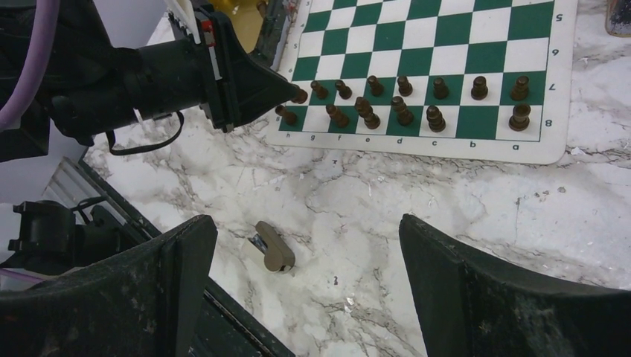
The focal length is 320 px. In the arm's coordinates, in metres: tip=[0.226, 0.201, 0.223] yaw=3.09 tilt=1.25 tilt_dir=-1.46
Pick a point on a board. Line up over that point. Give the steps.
Board: at (454, 40)
Spot straight below the gripper: (402, 260)
Gap right in the image: about 0.083 m
Gap up in the image: about 0.237 m
Image right, in the arm's axes = (cos(yaw), sin(yaw)) = (cos(3.09), sin(3.09)) = (-0.999, 0.052)
Image up, in the arm's axes = (-sin(yaw), cos(yaw)) = (-0.052, -0.999)
Move = gap right * image right + gap up * image up = 0.083 * (-0.999, 0.052) + 0.237 * (-0.052, -0.999) = (-0.095, -0.232) m
Target = tip + move = (0.226, 0.201) + (-0.095, -0.232) = (0.131, -0.031) m
Distance to move = sqrt((-0.095)^2 + (-0.232)^2) = 0.251 m
Lined up already (within 0.02 m)? 0.251 >= 0.02, so no
